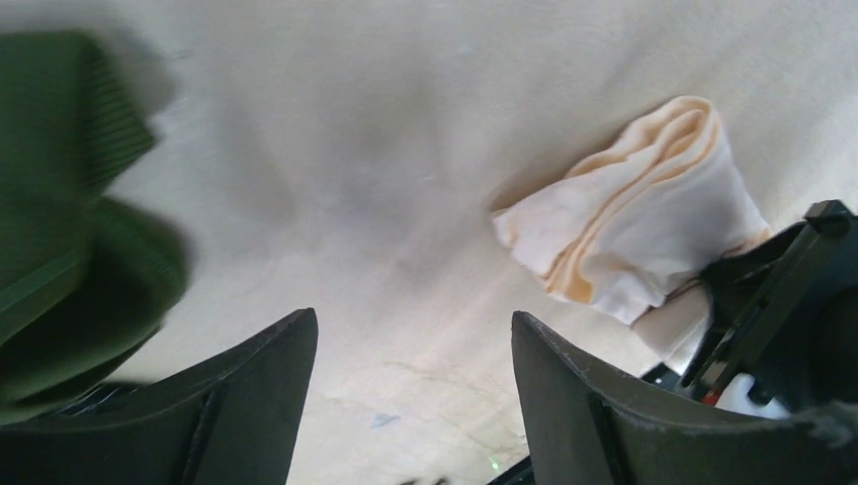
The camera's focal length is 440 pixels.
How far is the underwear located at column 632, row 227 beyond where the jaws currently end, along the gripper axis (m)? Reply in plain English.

The approach-axis offset between the TCP and the underwear located at column 632, row 227 is 0.073m.

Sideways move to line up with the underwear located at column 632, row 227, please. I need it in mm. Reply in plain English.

The horizontal offset in the image from the tool tip to the underwear located at column 632, row 227 is 108mm right.

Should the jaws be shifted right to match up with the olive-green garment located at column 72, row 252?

no

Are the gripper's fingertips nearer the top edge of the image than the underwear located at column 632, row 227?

No.

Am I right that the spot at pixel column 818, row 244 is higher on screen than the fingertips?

Yes.

